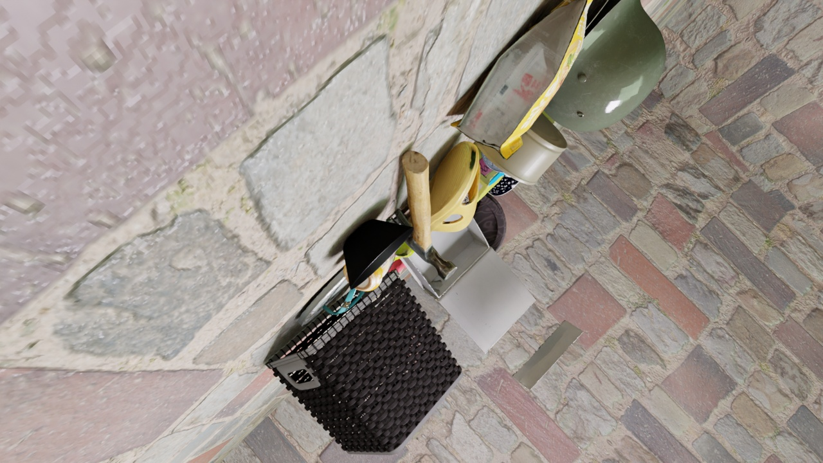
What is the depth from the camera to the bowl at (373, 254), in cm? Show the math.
Edges: (349, 286), (410, 226)
True size across the line of sight ≈ 12.1 cm
Size in pixels = sqrt((410 - 349)^2 + (286 - 226)^2) = 86 px
Focal length ≈ 590 px
Depth = focal length * true size / size in pixels = 590 * 12.1 / 86 = 83.0 cm
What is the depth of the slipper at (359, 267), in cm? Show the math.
Edges: (370, 219), (301, 325)
True size across the line of sight ≈ 21.9 cm
Size in pixels = sqrt((370 - 301)^2 + (325 - 219)^2) = 126 px
Depth = focal length * true size / size in pixels = 590 * 21.9 / 126 = 102.5 cm
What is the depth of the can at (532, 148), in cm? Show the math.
Edges: (548, 118), (500, 170)
True size across the line of sight ≈ 10.7 cm
Size in pixels = sqrt((548 - 500)^2 + (170 - 118)^2) = 71 px
Depth = focal length * true size / size in pixels = 590 * 10.7 / 71 = 88.9 cm
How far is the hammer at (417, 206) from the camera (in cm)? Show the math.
Edges: (408, 150), (442, 279)
True size across the line of sight ≈ 18.7 cm
Size in pixels = sqrt((442 - 408)^2 + (279 - 150)^2) = 133 px
Depth = focal length * true size / size in pixels = 590 * 18.7 / 133 = 83.0 cm
